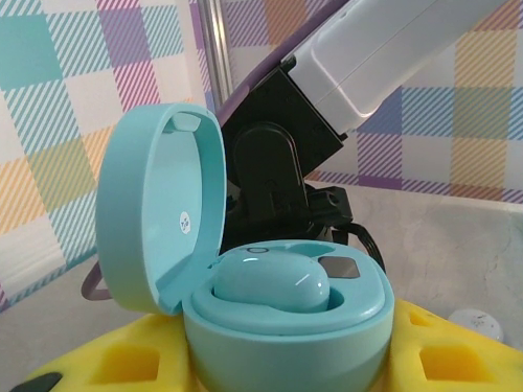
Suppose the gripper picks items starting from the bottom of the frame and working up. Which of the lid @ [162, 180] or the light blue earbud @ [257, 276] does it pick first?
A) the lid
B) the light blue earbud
B) the light blue earbud
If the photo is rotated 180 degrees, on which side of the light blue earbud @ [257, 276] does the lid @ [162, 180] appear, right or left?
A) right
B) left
A) right
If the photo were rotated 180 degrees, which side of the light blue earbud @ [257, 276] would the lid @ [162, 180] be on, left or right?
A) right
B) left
A) right
